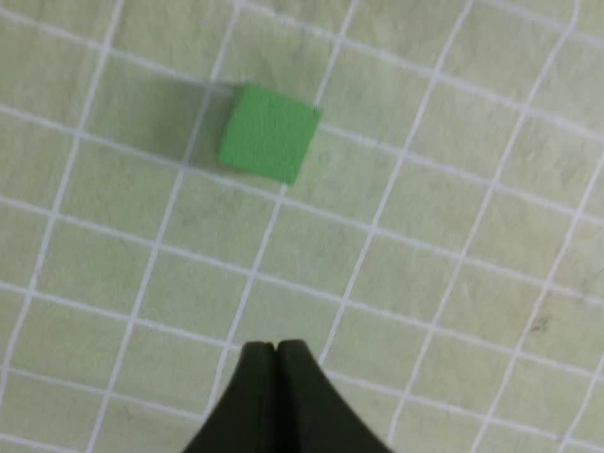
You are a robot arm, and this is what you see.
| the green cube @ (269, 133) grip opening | 3.4 cm. |
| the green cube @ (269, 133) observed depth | 22.7 cm. |
